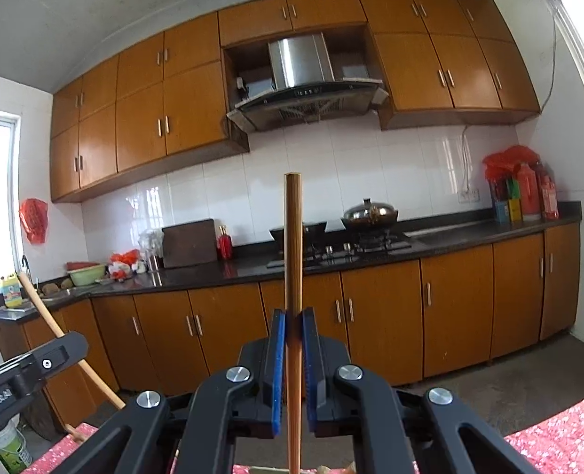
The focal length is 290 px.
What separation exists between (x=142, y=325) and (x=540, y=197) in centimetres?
241.5

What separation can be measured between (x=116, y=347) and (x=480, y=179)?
2.60 meters

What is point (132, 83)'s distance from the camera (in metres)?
1.50

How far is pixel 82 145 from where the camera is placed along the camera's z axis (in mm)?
1587

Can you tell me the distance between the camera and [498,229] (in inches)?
49.38

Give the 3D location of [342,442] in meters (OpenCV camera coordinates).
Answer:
(0.212, 0.872, 0.994)

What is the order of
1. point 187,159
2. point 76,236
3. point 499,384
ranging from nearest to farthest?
1. point 499,384
2. point 187,159
3. point 76,236

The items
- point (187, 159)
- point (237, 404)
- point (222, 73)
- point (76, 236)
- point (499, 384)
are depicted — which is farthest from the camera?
point (76, 236)

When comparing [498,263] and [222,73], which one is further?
[222,73]

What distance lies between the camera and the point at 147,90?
58.85 inches

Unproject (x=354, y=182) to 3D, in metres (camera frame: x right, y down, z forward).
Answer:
(0.387, -0.335, 1.749)

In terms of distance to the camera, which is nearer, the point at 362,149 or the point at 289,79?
the point at 289,79

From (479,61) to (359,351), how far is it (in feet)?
5.95

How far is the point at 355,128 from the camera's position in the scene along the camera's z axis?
5.661ft

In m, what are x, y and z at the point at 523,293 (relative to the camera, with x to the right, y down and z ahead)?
(1.205, 0.285, 1.138)

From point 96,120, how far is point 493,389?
9.389 feet

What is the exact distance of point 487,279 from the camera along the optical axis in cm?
116.3

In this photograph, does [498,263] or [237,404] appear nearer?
[237,404]

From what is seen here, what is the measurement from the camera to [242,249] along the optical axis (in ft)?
6.01

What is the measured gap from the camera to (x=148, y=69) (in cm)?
148.5

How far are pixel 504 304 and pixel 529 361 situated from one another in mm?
426

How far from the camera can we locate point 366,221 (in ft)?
4.59

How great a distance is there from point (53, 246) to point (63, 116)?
3.340 ft
